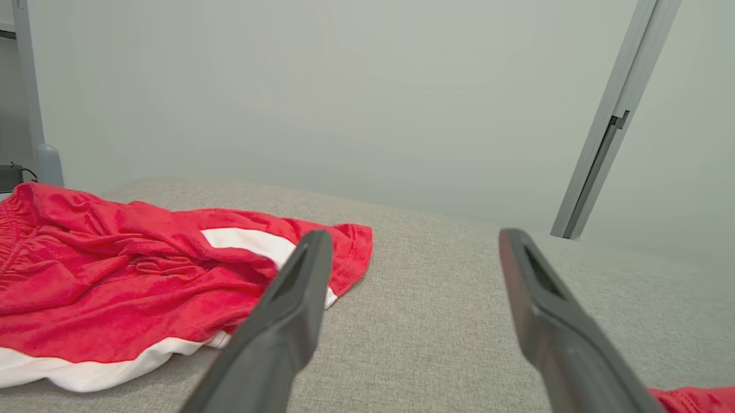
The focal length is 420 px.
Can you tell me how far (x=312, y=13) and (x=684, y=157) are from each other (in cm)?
70.4

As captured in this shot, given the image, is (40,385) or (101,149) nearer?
(40,385)

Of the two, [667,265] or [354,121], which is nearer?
[667,265]

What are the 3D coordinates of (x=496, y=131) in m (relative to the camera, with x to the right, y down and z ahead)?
(0.227, -0.134, 0.726)

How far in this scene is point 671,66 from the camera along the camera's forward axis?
65.1 centimetres

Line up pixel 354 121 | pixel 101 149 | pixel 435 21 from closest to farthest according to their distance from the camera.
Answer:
pixel 435 21, pixel 354 121, pixel 101 149

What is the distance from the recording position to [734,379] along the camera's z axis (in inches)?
11.09

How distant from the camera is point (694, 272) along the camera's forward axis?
0.456 m

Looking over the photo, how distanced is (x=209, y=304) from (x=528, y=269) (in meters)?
0.240

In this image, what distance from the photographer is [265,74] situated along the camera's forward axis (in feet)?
2.407

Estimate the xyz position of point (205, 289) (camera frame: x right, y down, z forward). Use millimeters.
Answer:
(-104, 54, 286)

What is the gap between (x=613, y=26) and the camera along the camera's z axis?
2.083 ft

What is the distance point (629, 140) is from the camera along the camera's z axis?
0.711 meters

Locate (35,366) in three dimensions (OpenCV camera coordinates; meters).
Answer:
(-0.174, 0.085, 0.237)

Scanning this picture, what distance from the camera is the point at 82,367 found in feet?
0.789

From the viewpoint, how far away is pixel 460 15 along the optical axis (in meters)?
0.660

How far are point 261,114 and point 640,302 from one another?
2.113 feet

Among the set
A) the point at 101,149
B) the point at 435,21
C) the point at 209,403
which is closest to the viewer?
the point at 209,403

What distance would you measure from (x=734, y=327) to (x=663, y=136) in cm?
46.8

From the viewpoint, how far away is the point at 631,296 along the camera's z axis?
37.4cm

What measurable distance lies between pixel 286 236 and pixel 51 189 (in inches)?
7.12

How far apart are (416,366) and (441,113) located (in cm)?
53.8

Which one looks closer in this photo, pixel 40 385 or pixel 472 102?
pixel 40 385
